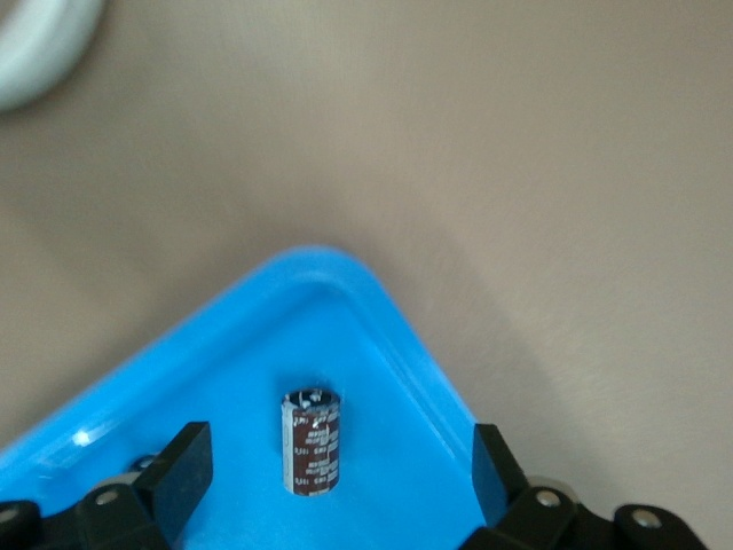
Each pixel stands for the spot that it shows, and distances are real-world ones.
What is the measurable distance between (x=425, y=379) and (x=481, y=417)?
0.059 meters

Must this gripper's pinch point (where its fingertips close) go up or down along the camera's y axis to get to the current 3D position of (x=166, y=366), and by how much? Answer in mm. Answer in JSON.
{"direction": "up", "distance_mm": 22}

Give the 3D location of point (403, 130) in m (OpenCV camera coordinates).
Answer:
(0.017, -0.074, 0.219)

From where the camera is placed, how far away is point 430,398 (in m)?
0.207

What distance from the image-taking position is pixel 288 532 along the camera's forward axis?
255mm

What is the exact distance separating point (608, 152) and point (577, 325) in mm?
89

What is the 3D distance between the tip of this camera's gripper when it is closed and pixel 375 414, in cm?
7.9

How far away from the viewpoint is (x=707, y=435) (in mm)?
240

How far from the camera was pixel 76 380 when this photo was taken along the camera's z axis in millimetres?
246

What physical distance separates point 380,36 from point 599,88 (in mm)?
109

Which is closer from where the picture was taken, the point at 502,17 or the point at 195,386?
the point at 502,17

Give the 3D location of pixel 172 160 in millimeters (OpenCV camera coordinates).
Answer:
(-101, -61, 225)

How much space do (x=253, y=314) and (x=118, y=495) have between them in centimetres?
10.6

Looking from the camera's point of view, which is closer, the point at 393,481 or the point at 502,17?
the point at 502,17

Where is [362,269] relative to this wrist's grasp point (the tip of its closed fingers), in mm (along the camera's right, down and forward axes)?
(7, -67, 34)

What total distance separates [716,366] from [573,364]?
0.075 m

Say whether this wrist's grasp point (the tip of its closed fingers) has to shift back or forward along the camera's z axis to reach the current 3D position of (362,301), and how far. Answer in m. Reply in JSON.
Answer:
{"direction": "forward", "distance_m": 0.038}

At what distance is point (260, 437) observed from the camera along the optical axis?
0.246 metres

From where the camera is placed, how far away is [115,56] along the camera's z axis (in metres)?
0.217

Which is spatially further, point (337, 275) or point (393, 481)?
point (393, 481)

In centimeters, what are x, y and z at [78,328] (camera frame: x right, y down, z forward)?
(-16.0, 2.6, 24.1)

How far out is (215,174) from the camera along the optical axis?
8.88 inches

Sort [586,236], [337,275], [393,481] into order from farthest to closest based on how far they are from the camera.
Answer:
1. [393,481]
2. [586,236]
3. [337,275]

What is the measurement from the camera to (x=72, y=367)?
0.244m

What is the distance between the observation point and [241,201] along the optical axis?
22.7 centimetres

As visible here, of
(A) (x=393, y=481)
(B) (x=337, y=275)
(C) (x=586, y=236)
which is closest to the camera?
(B) (x=337, y=275)

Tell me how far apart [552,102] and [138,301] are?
23.6 cm
